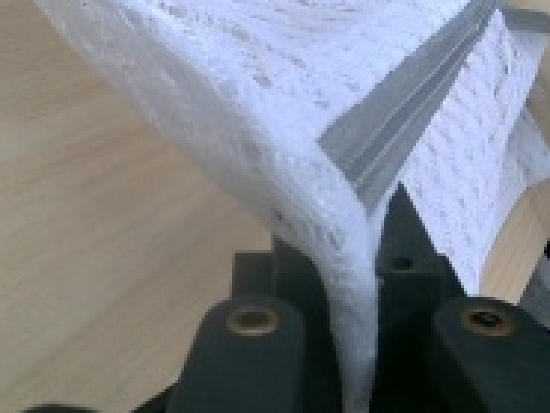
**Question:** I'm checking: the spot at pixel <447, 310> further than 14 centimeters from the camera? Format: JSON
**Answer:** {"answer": false}

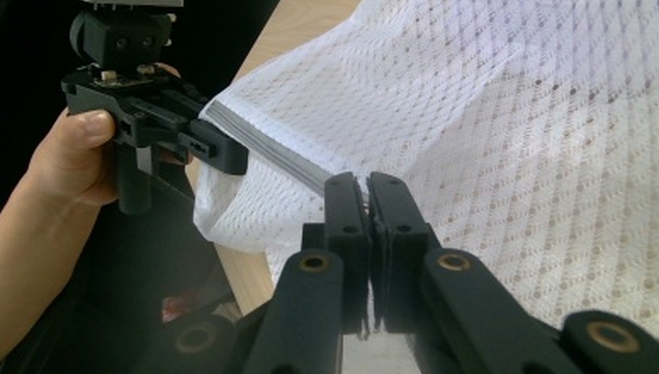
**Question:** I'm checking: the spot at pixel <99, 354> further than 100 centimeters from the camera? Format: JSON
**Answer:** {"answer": false}

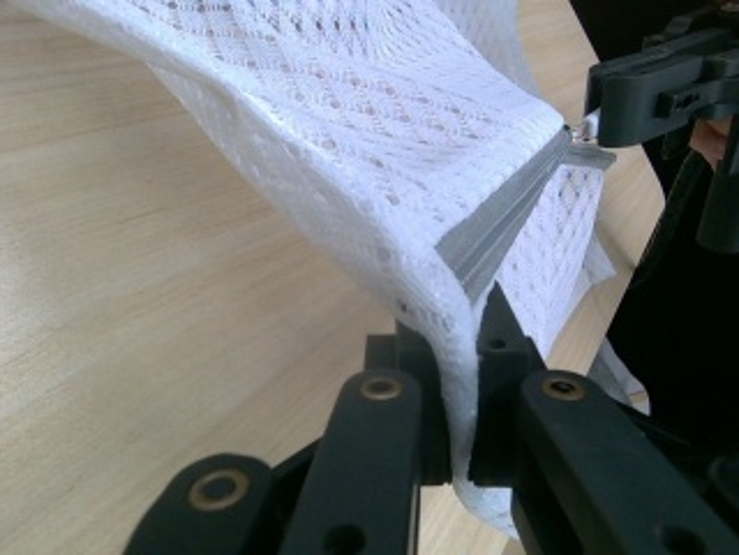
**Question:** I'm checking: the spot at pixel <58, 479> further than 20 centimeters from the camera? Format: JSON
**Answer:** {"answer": false}

